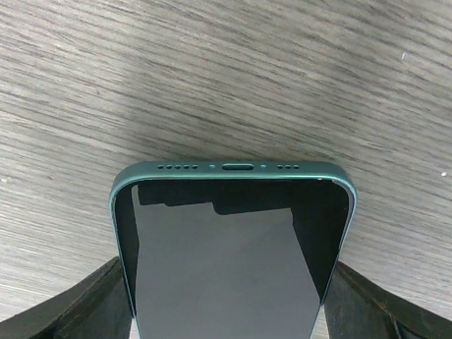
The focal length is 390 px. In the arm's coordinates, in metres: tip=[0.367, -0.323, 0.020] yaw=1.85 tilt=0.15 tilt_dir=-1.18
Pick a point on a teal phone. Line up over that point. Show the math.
Teal phone: pixel (223, 284)
Spot straight below the gripper: (229, 265)
Offset right in the image ≈ 0.001 m
Offset up in the image ≈ 0.009 m (as if seen from straight overhead; perspective puts the point's pixel below the landing spot)
Image right, in the arm's axes = (cos(yaw), sin(yaw)) = (cos(1.85), sin(1.85)) = (-0.276, 0.961)
Image up, in the arm's axes = (-sin(yaw), cos(yaw)) = (-0.961, -0.276)
Move = offset right × image right + offset up × image up = 0.001 × (-0.276, 0.961) + 0.009 × (-0.961, -0.276) = (-0.009, -0.002) m
Goal = tip + move = (0.367, -0.323) + (-0.009, -0.002) = (0.358, -0.325) m
Distance to move = √((-0.009)² + (-0.002)²) = 0.009 m
Lined up already (within 0.02 m)? 0.009 < 0.02, so yes
